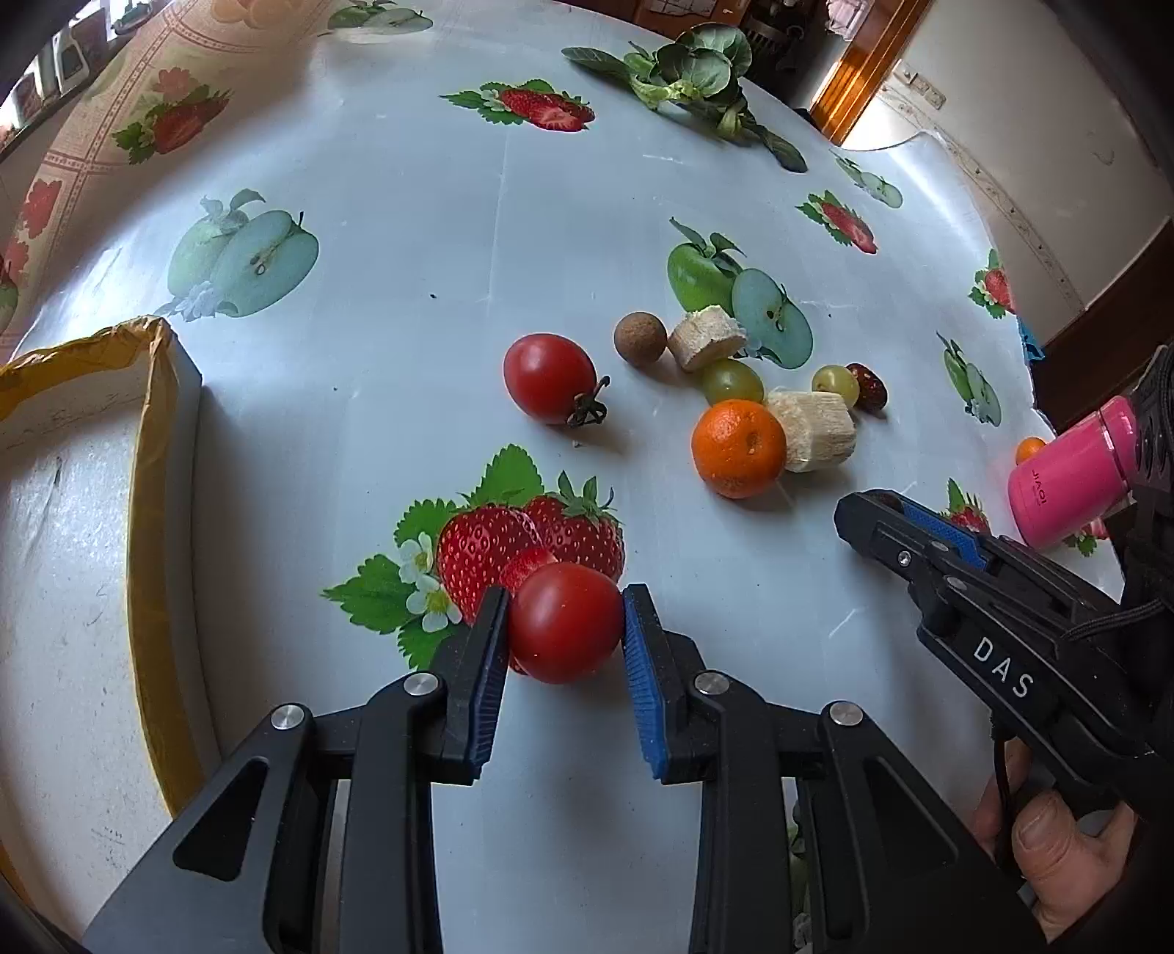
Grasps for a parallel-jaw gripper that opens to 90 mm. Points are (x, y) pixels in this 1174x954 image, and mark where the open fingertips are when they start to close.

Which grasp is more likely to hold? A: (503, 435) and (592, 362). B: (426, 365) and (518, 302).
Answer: A

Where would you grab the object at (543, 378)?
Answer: [[487, 437], [607, 362]]

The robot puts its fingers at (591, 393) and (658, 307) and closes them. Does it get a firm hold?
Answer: No

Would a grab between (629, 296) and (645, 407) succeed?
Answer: Yes

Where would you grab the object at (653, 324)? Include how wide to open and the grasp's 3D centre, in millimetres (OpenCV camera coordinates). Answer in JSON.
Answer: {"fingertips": [[627, 394], [638, 305]], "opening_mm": 50, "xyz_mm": [28, -55, 176]}

